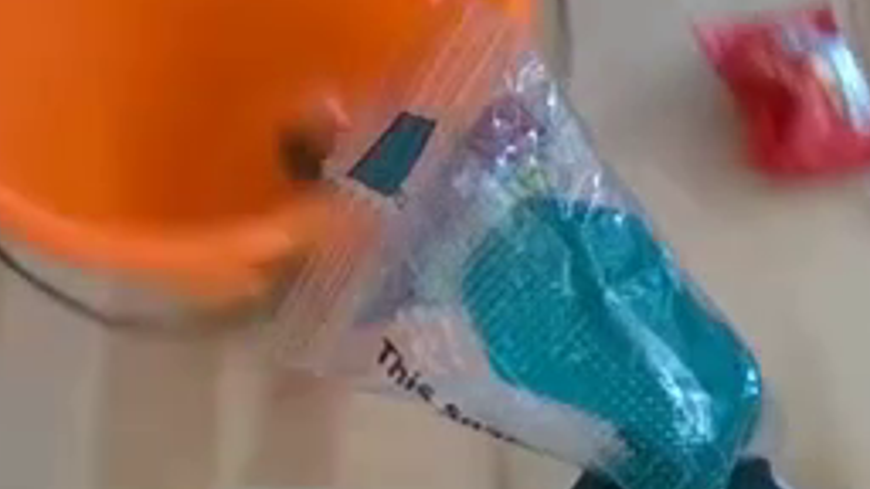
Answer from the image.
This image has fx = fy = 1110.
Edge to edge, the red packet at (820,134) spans 0.044 metres.
